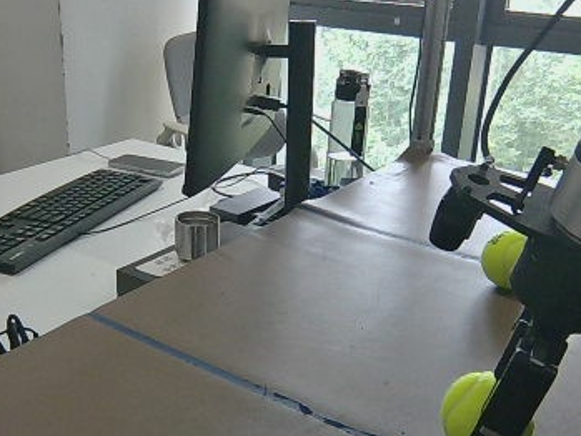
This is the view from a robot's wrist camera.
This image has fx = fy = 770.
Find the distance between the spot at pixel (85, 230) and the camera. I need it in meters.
1.229 meters.
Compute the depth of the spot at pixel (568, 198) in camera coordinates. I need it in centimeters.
46.6 centimeters.
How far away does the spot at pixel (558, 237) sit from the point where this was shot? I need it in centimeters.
46.9 centimeters.
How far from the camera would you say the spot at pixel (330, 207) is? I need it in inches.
43.9 inches.
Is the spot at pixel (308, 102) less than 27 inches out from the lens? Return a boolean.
False
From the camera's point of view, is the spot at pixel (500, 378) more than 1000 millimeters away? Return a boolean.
False
